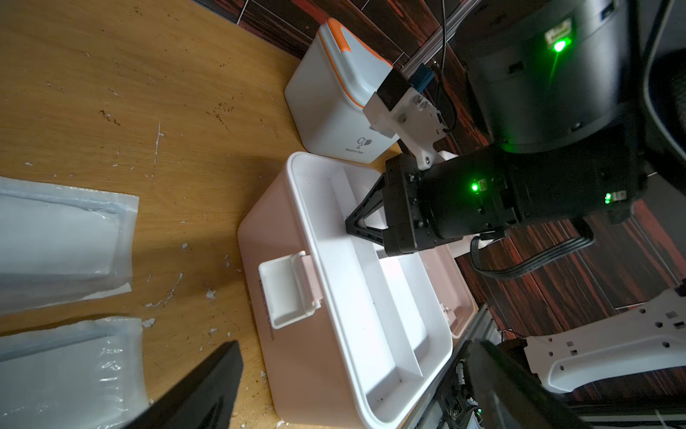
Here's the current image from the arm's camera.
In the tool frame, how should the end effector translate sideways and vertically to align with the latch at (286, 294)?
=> Shift 4.6 cm to the left and 3.6 cm down.
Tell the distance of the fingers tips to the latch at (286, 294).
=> Close to 9.0 cm.
